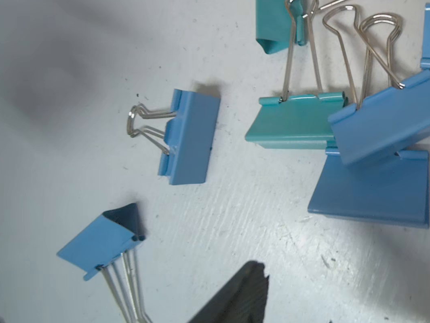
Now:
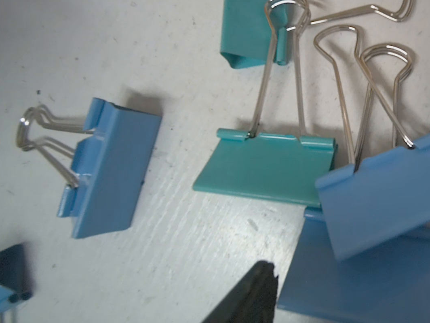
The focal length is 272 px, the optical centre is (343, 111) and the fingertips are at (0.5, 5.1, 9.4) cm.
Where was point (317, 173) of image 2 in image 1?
[330, 113]
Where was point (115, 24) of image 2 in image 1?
[183, 37]
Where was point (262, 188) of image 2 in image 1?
[293, 132]
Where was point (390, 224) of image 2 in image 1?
[384, 142]
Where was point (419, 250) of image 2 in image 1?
[415, 165]
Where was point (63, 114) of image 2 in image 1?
[155, 108]
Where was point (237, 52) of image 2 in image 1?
[268, 38]
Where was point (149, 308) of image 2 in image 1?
[222, 239]
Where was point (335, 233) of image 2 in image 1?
[343, 151]
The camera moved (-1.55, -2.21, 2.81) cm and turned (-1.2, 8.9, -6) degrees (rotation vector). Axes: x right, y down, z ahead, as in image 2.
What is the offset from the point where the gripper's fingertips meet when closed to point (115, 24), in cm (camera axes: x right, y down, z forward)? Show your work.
In image 1: (183, 37)
Lens distortion: small
Corrected for the turn = (183, 37) rotated by (1.2, -8.9, 6) degrees = (129, 1)
Disparity in y = 1 − 24 = -23 px
Pixels from centre = 1 − 111 = -110 px
Depth = (focal length × move down − pixels from centre × move ahead) ÷ disparity = (272 × (-2.21) − (-110) × 2.81) ÷ (-23) = (-601.12 − (-309.1)) ÷ (-23) = -292.02 ÷ (-23) = 12.7 cm
Right of the camera ≈ -10.7 cm
Down from the camera ≈ -3.8 cm
From the fingertips = (right, down, depth) − fingertips = (-10.7, -3.8, 12.7) − (0.5, 5.1, 9.4) = (-11.2, -8.9, 3.3) cm
Between the fingers? no
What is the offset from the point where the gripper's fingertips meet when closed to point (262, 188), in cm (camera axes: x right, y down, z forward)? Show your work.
In image 1: (293, 132)
Lens distortion: small
Corrected for the turn = (293, 132) rotated by (1.2, -8.9, 6) degrees = (246, 119)
Disparity in y = 119 − 188 = -69 px
Pixels from centre = 119 − 111 = 8 px
Depth = (focal length × move down − pixels from centre × move ahead) ÷ disparity = (272 × (-2.21) − 8 × 2.81) ÷ (-69) = (-601.12 − 22.48) ÷ (-69) = -623.6 ÷ (-69) = 9.0 cm
Right of the camera ≈ -2.7 cm
Down from the camera ≈ 2.4 cm
From the fingertips = (right, down, depth) − fingertips = (-2.7, 2.4, 9.0) − (0.5, 5.1, 9.4) = (-3.2, -2.7, -0.4) cm
Between the fingers? no
